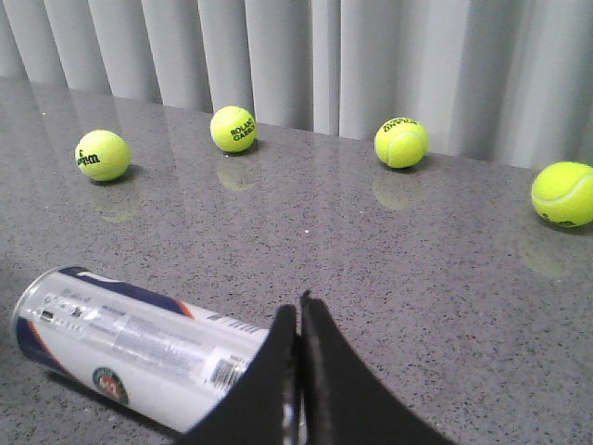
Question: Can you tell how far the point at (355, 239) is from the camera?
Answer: about 48 centimeters

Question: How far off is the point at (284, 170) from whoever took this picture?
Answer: about 63 centimeters

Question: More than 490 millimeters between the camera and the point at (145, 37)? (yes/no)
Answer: yes

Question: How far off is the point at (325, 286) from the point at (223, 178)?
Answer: about 26 centimeters

